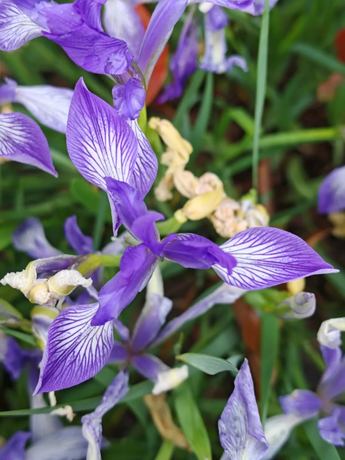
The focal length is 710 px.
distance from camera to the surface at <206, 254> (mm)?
The distance from the camera to the surface at <206, 254> is 193 mm.
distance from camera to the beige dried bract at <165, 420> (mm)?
The distance from the camera to the beige dried bract at <165, 420> is 254 mm.
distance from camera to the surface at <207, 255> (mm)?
The distance from the camera to the surface at <207, 255> is 193 mm.
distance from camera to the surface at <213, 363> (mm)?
The distance from the camera to the surface at <213, 363> is 207 mm.
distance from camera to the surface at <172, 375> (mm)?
The distance from the camera to the surface at <172, 375> is 233 mm.
